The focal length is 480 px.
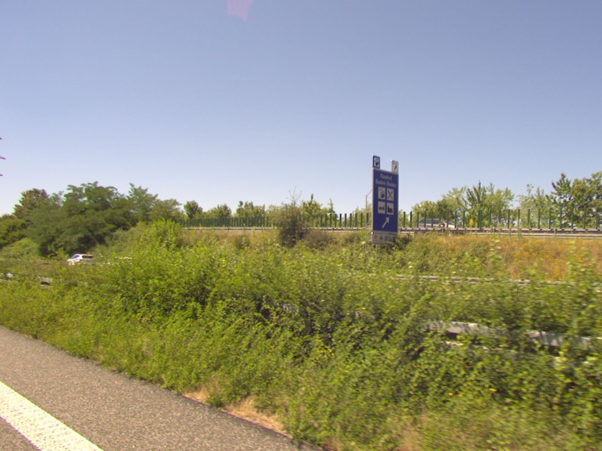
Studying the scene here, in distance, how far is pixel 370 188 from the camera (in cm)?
3281

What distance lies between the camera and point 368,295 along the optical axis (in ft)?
16.4

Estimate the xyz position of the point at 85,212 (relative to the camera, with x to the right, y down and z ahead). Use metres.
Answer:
(-33.00, -1.84, 77.05)

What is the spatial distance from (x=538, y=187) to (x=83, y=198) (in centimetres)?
6688

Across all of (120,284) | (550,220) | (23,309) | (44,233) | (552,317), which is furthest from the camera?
(44,233)

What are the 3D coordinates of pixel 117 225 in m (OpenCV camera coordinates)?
(-26.75, 0.07, 73.14)

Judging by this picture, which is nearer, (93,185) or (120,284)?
(120,284)

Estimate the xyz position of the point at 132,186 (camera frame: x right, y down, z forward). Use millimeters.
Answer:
(-25826, -5807, 76791)

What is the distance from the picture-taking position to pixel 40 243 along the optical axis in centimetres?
7691

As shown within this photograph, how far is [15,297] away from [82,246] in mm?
63700

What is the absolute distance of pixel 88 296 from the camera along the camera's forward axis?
1019 cm

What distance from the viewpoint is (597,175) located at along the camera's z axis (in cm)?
3328

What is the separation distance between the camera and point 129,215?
75.9 m

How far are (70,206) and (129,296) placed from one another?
73718mm

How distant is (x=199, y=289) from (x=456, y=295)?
3.99 meters

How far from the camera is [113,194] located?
7889 cm

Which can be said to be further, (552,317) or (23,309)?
(23,309)

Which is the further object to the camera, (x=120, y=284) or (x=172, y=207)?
(x=172, y=207)

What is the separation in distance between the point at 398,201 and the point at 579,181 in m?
13.7

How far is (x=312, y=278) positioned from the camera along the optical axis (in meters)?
5.79

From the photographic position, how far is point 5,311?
10.4 metres

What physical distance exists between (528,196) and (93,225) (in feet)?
190

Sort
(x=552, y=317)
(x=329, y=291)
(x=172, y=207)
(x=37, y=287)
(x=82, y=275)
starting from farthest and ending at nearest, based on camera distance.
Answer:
(x=172, y=207), (x=37, y=287), (x=82, y=275), (x=329, y=291), (x=552, y=317)
